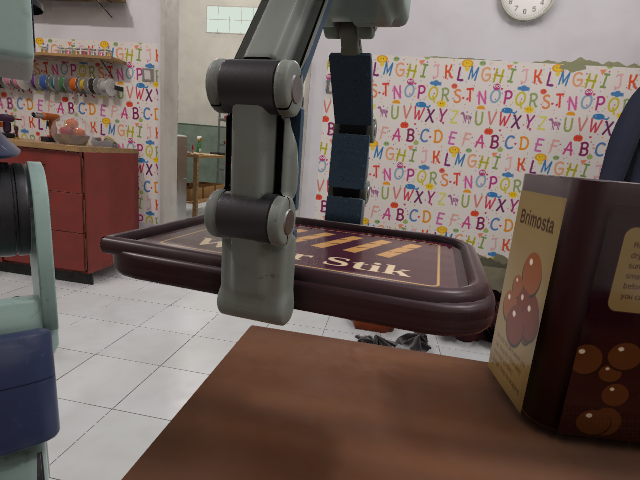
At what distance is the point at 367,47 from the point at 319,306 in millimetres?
2604

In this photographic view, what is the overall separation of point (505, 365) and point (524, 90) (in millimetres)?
2484

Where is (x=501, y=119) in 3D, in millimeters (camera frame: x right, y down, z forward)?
(1081, -718, 2391)

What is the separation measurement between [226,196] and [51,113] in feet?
10.247

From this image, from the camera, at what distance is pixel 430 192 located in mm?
2541

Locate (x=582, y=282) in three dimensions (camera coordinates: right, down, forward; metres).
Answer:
(0.159, 0.026, 0.244)

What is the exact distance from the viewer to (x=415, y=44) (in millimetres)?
2393

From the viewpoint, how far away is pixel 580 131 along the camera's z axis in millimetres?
2333

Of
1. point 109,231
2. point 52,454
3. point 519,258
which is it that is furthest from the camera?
point 109,231

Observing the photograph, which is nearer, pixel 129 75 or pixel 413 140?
pixel 413 140

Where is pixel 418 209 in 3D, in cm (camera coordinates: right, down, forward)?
(63.1, -19.6, 257.3)

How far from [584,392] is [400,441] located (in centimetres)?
12.1

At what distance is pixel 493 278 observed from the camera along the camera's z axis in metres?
2.578

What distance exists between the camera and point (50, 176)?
237.1 centimetres

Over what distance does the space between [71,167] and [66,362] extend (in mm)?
1219

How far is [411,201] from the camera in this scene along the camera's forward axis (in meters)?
2.571

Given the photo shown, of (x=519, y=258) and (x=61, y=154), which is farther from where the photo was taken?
(x=61, y=154)

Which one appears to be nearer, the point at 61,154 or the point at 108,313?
the point at 108,313

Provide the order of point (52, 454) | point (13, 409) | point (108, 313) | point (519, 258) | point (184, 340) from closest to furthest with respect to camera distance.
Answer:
point (519, 258), point (13, 409), point (52, 454), point (184, 340), point (108, 313)

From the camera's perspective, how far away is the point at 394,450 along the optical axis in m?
0.240

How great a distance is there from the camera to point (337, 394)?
0.291 m

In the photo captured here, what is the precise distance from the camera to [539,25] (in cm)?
226.6

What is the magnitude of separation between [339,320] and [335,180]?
2122mm
